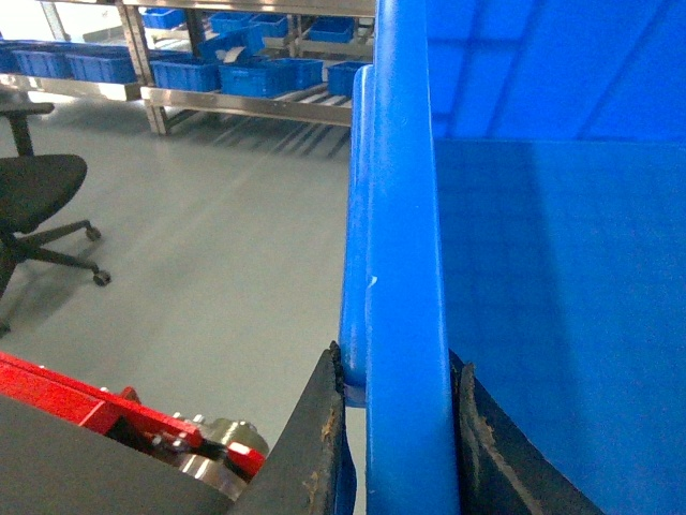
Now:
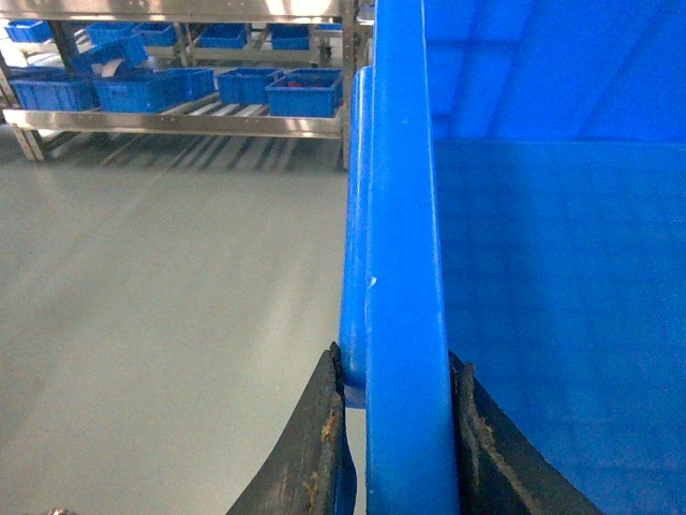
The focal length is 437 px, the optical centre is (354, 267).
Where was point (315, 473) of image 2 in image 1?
on the gripper
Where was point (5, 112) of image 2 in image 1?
[142, 89]
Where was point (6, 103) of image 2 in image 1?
[143, 81]
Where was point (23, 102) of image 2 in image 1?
[157, 81]
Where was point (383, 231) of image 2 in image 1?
moved
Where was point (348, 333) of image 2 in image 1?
on the gripper
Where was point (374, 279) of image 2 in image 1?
moved
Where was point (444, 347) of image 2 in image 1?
on the gripper
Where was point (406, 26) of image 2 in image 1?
moved
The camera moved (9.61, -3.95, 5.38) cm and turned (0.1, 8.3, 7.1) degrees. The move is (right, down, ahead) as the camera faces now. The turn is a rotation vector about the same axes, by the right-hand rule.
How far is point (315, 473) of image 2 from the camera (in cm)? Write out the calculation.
In image 1: it moves with the camera, so can't triangulate
Depth ~ 6.6 cm
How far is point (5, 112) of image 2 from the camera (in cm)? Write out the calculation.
In image 1: (142, 89)
Lens distortion: small
Without the rotation = (142, 89) rotated by (-0.1, -8.3, -7.1) degrees = (34, 108)
Disparity in x = 34 - 5 = 29 px
Pixels from centre = 34 - 354 = -320 px
Depth = (focal length * move right - pixels from centre * move ahead) / disparity = (437 * 9.61 - (-320) * 5.38) / 29 = (4199.57 - (-1721.6)) / 29 = 5921.17 / 29 = 204.2 cm
